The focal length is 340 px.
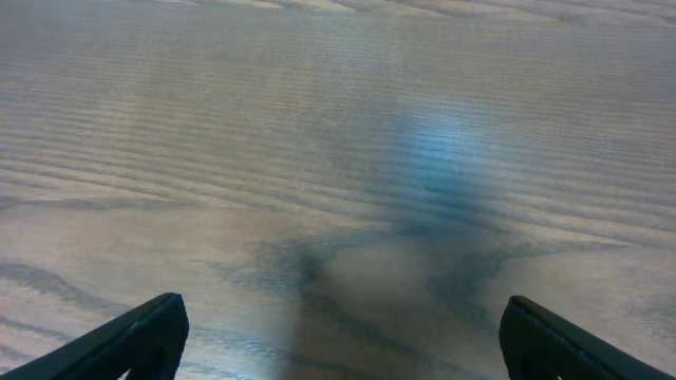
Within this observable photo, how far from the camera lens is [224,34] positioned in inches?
10.85

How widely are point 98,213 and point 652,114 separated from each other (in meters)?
0.363

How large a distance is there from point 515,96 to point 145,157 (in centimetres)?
25.6

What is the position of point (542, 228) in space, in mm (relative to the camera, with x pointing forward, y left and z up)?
(195, -115, -22)

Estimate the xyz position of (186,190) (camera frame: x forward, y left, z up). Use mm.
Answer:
(216, 98, 0)

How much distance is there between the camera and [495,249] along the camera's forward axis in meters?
0.191

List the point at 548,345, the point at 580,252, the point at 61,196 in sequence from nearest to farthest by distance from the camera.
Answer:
the point at 548,345 → the point at 580,252 → the point at 61,196

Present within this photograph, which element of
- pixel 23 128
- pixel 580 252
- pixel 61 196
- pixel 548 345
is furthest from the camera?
pixel 23 128

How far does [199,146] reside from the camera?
230 millimetres

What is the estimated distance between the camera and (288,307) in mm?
183

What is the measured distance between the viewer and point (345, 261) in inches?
7.58

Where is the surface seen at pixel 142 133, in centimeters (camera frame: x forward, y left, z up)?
(23.7, 13.8, 4.0)

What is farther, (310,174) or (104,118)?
(104,118)

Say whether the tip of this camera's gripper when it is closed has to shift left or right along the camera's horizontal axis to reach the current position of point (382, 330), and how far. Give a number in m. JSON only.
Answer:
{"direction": "right", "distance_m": 0.023}

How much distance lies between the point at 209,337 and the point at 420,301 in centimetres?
11.3

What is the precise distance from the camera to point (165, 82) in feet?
0.839

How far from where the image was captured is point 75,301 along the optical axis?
18.9cm

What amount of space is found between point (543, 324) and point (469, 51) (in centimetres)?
23.0

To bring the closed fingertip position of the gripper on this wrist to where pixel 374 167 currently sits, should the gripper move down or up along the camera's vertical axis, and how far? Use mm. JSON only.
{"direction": "up", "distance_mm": 49}

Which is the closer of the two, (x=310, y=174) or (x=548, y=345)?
(x=548, y=345)

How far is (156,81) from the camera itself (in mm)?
257

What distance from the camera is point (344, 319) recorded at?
0.180 meters

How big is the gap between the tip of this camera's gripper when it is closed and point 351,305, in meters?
0.092

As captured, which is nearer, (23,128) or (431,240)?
(431,240)

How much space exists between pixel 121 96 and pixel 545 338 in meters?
0.291

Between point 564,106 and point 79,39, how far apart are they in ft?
1.240

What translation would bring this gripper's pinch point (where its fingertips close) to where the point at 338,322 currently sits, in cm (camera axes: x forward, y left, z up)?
(8.4, 0.0, -3.5)
